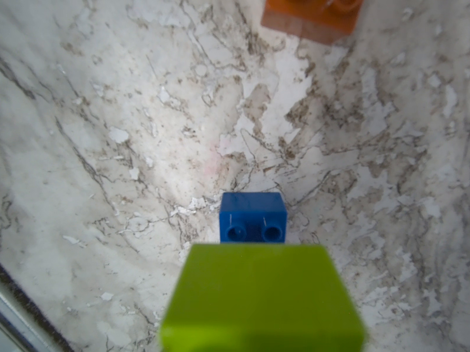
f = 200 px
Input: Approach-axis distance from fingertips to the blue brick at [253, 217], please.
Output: Roughly 1.2 centimeters.
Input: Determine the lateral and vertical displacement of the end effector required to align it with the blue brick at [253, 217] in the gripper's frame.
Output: Right by 0.2 centimeters, then up by 3.0 centimeters.
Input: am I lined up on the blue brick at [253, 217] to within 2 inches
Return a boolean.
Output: True
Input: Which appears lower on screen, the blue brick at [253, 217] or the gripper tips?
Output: The gripper tips.
